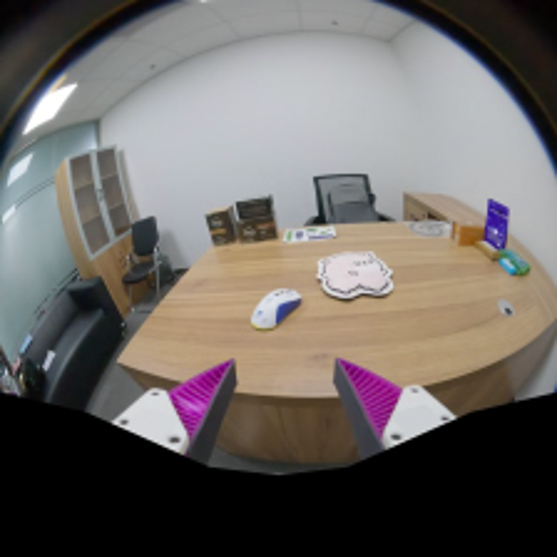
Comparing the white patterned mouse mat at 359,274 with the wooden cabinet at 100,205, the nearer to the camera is the white patterned mouse mat.
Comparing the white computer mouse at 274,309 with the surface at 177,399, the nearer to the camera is the surface at 177,399.
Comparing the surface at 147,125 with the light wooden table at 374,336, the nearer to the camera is the light wooden table at 374,336.
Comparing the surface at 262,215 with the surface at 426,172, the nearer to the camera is the surface at 262,215.
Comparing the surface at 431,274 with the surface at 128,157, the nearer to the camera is the surface at 431,274.
